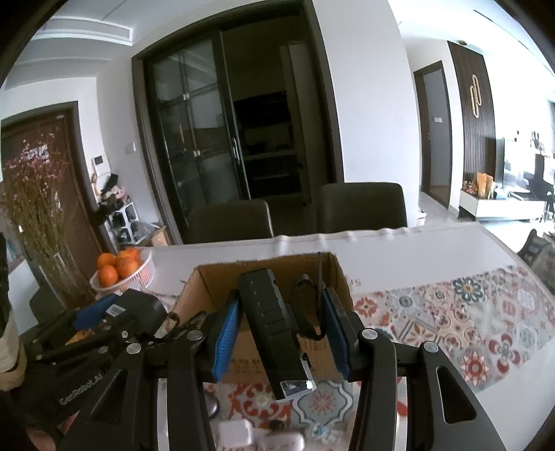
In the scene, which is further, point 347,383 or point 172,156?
point 172,156

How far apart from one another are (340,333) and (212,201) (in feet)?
5.943

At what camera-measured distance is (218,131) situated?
4.746 ft

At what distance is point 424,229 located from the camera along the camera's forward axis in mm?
621

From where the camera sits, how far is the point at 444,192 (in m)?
2.586

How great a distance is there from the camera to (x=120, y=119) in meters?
1.302

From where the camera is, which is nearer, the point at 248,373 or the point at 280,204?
the point at 248,373

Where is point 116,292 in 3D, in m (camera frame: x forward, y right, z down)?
(0.440, -0.444, 0.145)

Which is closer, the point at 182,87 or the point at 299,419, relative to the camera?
the point at 299,419

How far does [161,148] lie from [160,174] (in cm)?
23.8

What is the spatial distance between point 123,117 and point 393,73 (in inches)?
87.24

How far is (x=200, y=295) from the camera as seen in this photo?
0.342 metres

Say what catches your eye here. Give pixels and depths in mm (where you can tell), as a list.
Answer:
- white worktop (398, 253): 539 mm
- patterned floral cloth runner (468, 312)

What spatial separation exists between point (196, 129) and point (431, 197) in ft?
11.259

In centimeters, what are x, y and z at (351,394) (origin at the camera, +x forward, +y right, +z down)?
(24.6, 10.6, 23.3)

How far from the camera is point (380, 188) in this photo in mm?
797

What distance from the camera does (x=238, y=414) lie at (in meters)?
0.239

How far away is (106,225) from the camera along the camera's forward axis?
1.573 meters
